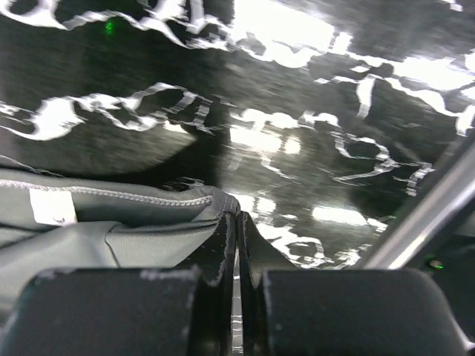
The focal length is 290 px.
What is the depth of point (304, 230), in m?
0.219
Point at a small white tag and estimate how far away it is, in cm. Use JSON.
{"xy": [53, 206], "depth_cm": 17.1}
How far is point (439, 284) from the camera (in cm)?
23.9
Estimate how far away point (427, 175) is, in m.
0.201
